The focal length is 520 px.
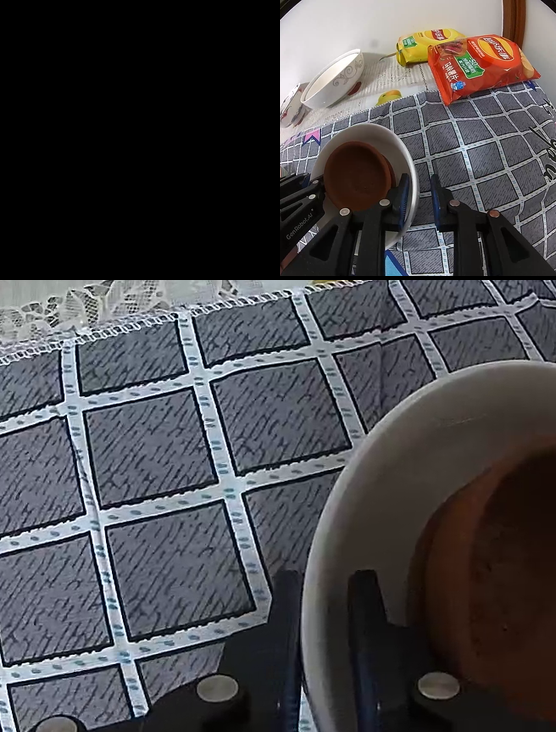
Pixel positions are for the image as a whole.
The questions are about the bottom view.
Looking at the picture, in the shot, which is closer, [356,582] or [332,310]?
[356,582]

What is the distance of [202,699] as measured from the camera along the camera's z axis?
77 mm

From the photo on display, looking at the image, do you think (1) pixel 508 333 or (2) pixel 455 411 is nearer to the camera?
(2) pixel 455 411

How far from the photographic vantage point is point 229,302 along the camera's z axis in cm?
17.5

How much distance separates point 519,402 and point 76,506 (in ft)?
0.420

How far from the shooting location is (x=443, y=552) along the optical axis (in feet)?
0.324

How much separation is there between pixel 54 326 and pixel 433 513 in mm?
144

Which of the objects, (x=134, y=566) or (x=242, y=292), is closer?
(x=134, y=566)

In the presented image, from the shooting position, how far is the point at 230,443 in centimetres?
16.1

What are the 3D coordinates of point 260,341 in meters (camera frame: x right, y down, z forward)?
(-0.006, -0.056, 0.171)

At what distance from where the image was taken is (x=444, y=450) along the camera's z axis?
11.7 centimetres

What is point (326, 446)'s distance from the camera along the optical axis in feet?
0.531

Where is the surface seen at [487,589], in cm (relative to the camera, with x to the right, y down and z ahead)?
(5.0, 2.1, 11.9)

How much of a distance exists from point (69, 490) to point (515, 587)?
129mm

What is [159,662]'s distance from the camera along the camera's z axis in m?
0.139

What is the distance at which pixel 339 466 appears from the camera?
160mm

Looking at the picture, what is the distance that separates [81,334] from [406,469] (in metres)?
0.124
